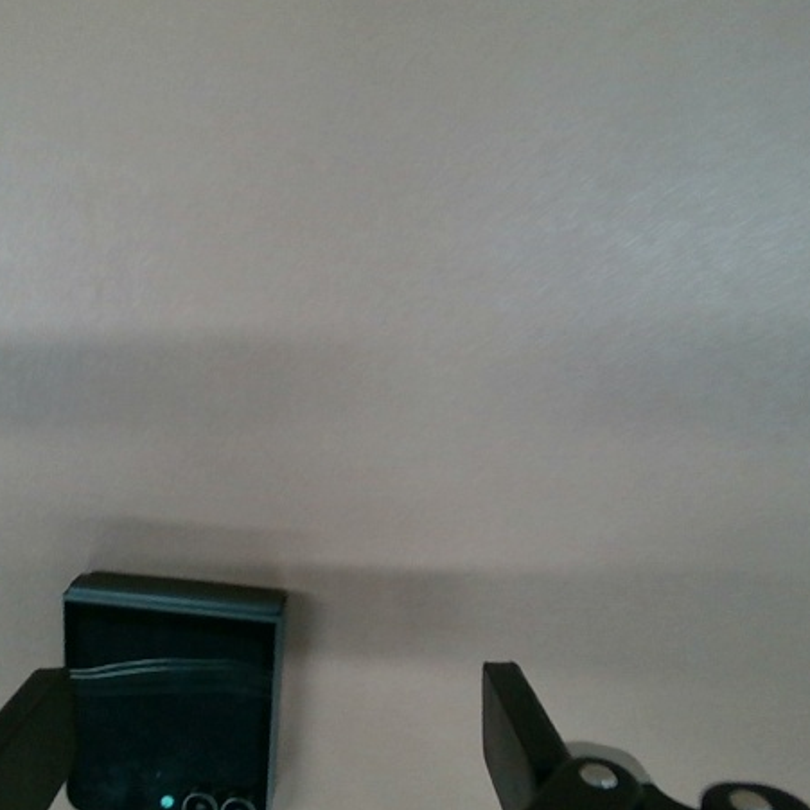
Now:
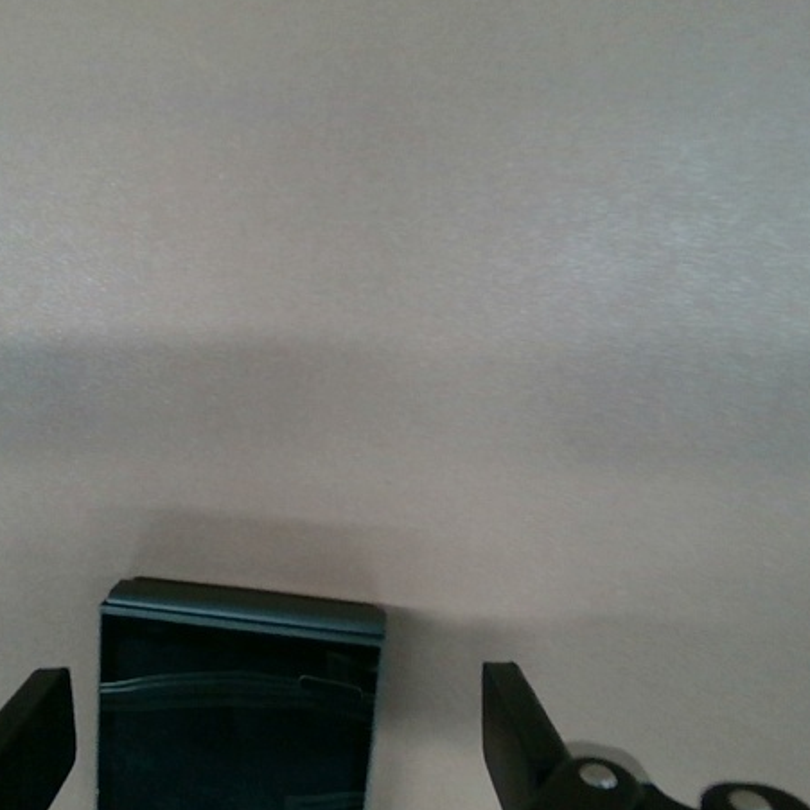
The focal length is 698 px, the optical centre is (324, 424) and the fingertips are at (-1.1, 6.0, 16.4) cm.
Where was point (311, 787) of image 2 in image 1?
[229, 729]
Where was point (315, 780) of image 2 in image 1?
[232, 723]
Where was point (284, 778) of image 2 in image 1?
[209, 725]
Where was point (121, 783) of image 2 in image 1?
[84, 731]
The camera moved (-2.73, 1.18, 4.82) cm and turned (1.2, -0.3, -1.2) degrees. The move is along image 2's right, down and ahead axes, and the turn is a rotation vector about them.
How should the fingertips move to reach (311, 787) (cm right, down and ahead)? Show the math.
Same point in image 1: (229, 729)
Lens distortion: small
Without the rotation = (229, 729) rotated by (-1.2, 0.3, 1.2) degrees = (225, 744)
Shift in x = 225 - 311 = -86 px
Pixels from centre = 225 - 324 = -99 px
Depth = (focal length * move right - pixels from centre * move ahead) / shift = (698 * (-2.73) - (-99) * 4.82) / (-86) = (-1905.54 - (-477.18)) / (-86) = -1428.36 / (-86) = 16.6 cm
Right of the camera = (x - centre x) * depth / focal length = (311 - 324) * 16.6 / 698 = -0.3 cm
Down from the camera = (y - centre y) * depth / focal length = (787 - 424) * 16.6 / 698 = 8.6 cm
Offset = (right, down, depth) - fingertips = (-0.3, 8.6, 16.6) - (-1.1, 6.0, 16.4) = (0.8, 2.6, 0.2) cm
Is that point where the fingertips would close? no
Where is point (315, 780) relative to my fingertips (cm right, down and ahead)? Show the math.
Same point in image 1: (232, 723)
Lens distortion: small
Without the rotation = (232, 723) rotated by (-1.2, 0.3, 1.2) degrees = (228, 738)
Shift in x = 228 - 315 = -87 px
Pixels from centre = 228 - 324 = -96 px
Depth = (focal length * move right - pixels from centre * move ahead) / shift = (698 * (-2.73) - (-96) * 4.82) / (-87) = (-1905.54 - (-462.72)) / (-87) = -1442.82 / (-87) = 16.6 cm
Right of the camera = (x - centre x) * depth / focal length = (315 - 324) * 16.6 / 698 = -0.2 cm
Down from the camera = (y - centre y) * depth / focal length = (780 - 424) * 16.6 / 698 = 8.5 cm
Offset = (right, down, depth) - fingertips = (-0.2, 8.5, 16.6) - (-1.1, 6.0, 16.4) = (0.9, 2.5, 0.2) cm
Is that point where the fingertips would close? no
